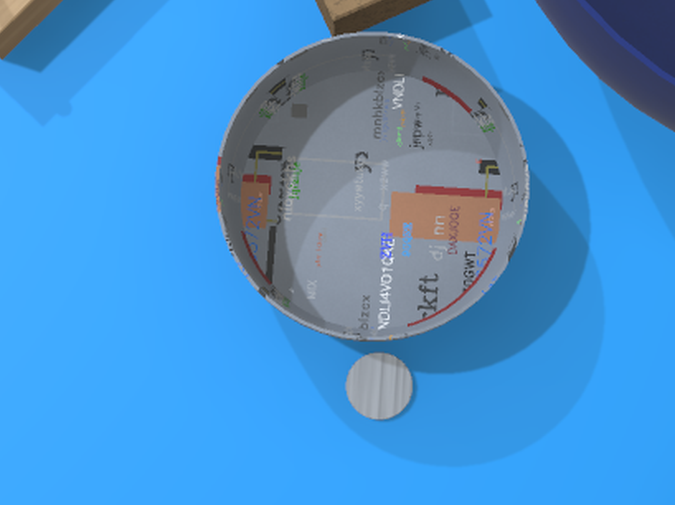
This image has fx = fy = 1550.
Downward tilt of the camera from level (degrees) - 82 degrees
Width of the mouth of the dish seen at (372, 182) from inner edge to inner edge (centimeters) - 9cm
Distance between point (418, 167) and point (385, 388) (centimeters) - 7cm
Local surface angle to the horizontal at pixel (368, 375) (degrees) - 0 degrees
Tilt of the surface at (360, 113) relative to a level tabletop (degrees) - 0 degrees
